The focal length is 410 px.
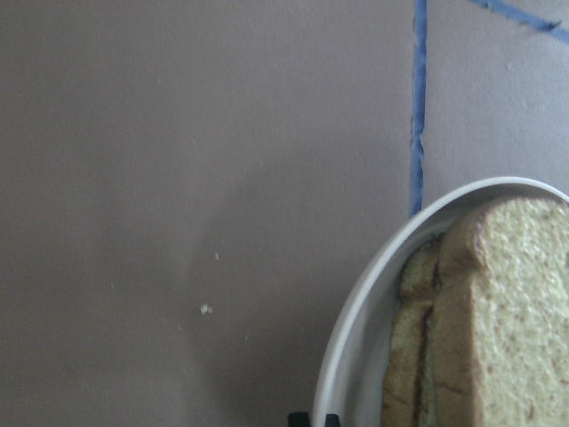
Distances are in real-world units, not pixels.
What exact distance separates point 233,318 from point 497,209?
13.7cm

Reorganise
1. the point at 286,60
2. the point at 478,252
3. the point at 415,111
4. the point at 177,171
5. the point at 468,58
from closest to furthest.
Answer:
the point at 478,252 < the point at 177,171 < the point at 286,60 < the point at 415,111 < the point at 468,58

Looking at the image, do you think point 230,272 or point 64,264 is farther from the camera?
point 230,272

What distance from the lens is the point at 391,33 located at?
10.87 inches

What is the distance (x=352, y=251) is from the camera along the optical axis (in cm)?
25.3

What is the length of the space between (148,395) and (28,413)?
0.050 metres

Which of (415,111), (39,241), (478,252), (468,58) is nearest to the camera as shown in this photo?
(478,252)

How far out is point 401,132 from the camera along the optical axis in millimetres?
275

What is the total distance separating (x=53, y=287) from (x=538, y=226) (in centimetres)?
21.3

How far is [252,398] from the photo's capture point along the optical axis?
22.1 cm

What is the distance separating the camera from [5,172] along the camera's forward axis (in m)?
0.179

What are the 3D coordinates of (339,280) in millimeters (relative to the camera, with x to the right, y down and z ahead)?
(33, 39, 248)

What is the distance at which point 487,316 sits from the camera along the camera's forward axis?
0.505 ft

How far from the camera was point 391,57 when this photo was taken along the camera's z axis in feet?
0.901

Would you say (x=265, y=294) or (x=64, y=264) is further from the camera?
(x=265, y=294)

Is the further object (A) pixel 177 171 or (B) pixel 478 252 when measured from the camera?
(A) pixel 177 171

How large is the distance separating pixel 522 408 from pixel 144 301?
16.5 cm

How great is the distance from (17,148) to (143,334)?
0.335ft

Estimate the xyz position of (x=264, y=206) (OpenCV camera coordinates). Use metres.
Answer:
(-0.011, -0.005, 0.230)

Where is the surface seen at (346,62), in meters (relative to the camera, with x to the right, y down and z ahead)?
(0.038, -0.096, 0.259)

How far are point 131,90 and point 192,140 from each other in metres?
0.038

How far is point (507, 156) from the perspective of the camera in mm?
317

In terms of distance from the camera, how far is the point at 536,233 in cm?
17.3
